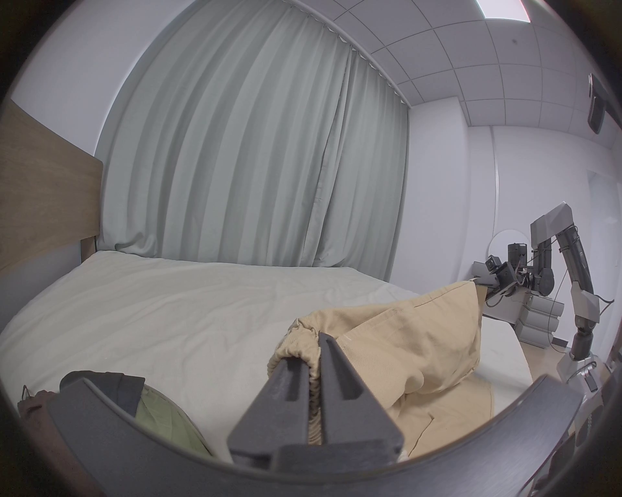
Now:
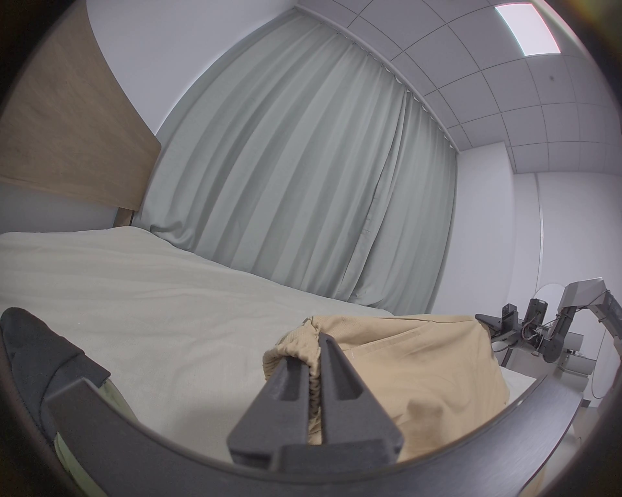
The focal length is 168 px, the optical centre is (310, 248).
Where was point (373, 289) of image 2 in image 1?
[334, 250]
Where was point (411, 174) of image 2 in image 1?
[359, 135]
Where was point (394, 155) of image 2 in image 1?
[340, 119]
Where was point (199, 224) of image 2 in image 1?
[158, 228]
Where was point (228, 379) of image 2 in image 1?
[217, 356]
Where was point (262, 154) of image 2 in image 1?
[203, 143]
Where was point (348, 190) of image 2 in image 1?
[296, 162]
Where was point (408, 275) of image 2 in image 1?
[366, 232]
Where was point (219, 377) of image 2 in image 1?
[210, 357]
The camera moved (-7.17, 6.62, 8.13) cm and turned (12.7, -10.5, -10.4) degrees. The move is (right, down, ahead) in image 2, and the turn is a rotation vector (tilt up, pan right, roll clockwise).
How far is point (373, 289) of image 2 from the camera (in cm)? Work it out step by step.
In image 1: (334, 250)
Lens distortion: small
Corrected for the turn = (334, 250) rotated by (-12.7, 10.5, 10.4) degrees = (364, 296)
Disparity in x = 364 - 373 = -9 px, too small to triangulate
Estimated depth ≈ 132.5 cm
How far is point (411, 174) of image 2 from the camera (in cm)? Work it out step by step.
In image 1: (359, 135)
Lens distortion: too large to triangulate
Estimated depth ≈ 138.6 cm
